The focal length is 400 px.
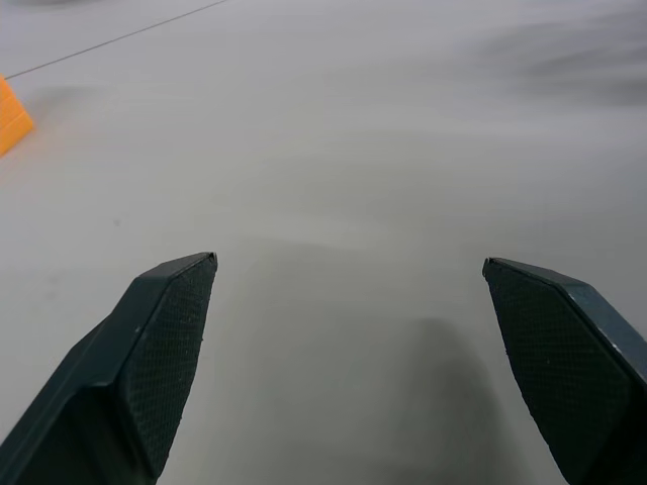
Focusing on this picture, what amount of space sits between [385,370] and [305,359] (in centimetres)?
2.1

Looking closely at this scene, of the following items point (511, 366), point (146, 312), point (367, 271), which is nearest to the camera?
point (146, 312)

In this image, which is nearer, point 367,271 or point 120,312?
point 120,312

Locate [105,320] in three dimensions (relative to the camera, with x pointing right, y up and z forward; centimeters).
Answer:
(-3.6, -1.3, 6.5)

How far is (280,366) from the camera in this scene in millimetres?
105

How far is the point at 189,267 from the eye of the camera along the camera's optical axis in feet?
0.274

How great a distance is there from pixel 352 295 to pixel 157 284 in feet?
0.210

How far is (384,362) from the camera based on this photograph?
106mm

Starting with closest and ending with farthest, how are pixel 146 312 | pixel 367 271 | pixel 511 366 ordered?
pixel 146 312, pixel 511 366, pixel 367 271

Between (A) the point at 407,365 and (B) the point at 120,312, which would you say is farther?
(A) the point at 407,365

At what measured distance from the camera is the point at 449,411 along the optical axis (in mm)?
95

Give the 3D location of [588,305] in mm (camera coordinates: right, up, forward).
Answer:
(46, -11, 68)

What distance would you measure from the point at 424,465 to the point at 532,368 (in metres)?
0.032

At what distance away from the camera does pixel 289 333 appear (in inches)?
4.45

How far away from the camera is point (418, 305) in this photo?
11.8 cm

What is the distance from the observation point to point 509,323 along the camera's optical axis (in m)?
0.090

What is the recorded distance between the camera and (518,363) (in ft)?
0.282

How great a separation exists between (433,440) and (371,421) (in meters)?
0.014

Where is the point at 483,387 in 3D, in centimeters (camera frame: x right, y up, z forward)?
(3.9, -3.5, 9.7)

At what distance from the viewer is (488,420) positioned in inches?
3.60

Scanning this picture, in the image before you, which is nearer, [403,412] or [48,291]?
[403,412]

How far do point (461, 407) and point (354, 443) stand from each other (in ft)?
0.089

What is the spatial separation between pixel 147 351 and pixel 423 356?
7.1 cm
